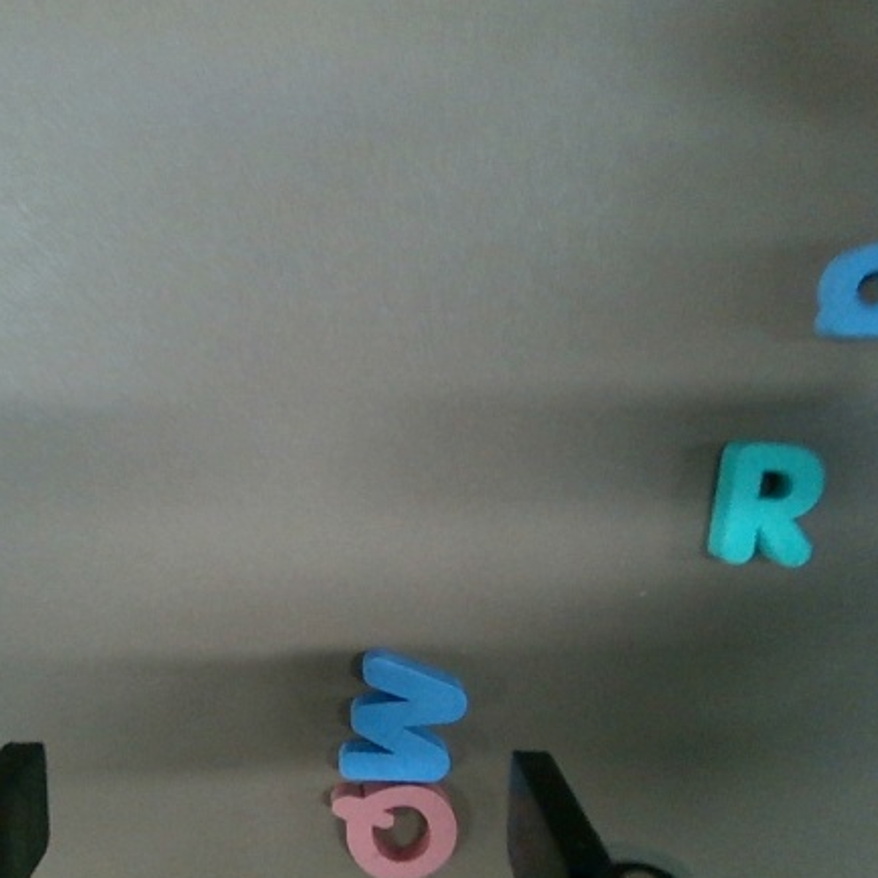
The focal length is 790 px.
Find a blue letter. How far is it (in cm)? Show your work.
Pixel: (771, 481)
Edges: (759, 551), (777, 445)
Size in pixels = √((777 - 759)² + (551 - 445)²) = 108 px
Actual size ≈ 3.0 cm
Distance from the camera = focal length · actual size / size in pixels = 790 · 3.0 / 108 = 21.9 cm
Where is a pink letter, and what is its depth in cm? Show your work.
Pixel: (366, 806)
Edges: (347, 832), (457, 832)
Size in pixels = 457 - 347 = 110 px
Actual size ≈ 3.3 cm
Distance from the camera = focal length · actual size / size in pixels = 790 · 3.3 / 110 = 23.7 cm
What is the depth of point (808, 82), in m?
0.200
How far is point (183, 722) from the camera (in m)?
0.231
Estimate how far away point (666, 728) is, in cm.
23.5
